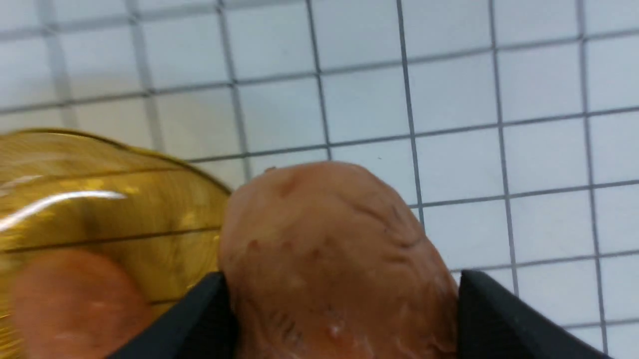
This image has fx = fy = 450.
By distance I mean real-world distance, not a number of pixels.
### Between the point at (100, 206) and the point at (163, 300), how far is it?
6.3 centimetres.

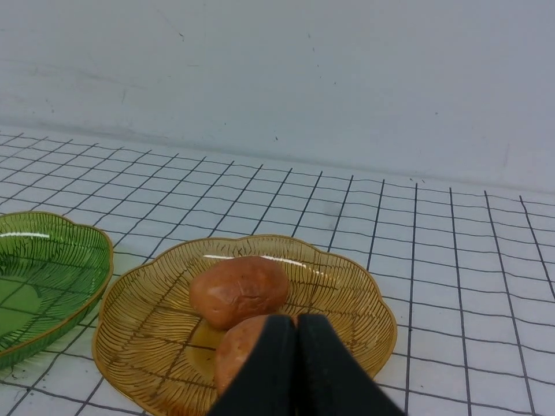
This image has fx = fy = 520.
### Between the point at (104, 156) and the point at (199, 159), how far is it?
15.8 centimetres.

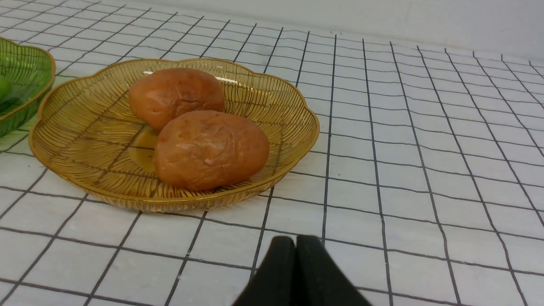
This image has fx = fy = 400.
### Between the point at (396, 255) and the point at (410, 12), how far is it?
53.5 centimetres.

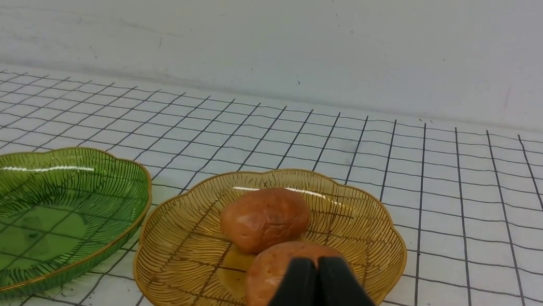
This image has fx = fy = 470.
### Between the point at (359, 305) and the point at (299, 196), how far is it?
41.6 centimetres.

